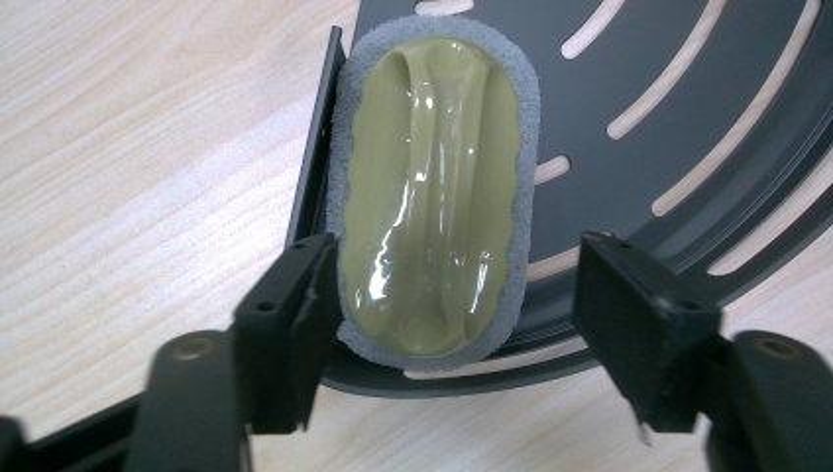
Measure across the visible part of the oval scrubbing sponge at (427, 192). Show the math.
Actual span ≈ 7.7 cm
Opposite edges: (330, 185), (532, 201)
Apparent span = √((532 - 330)² + (201 - 185)²) = 203 px
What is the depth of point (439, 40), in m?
0.151
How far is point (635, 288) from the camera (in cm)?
7.8
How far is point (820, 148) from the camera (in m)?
0.187
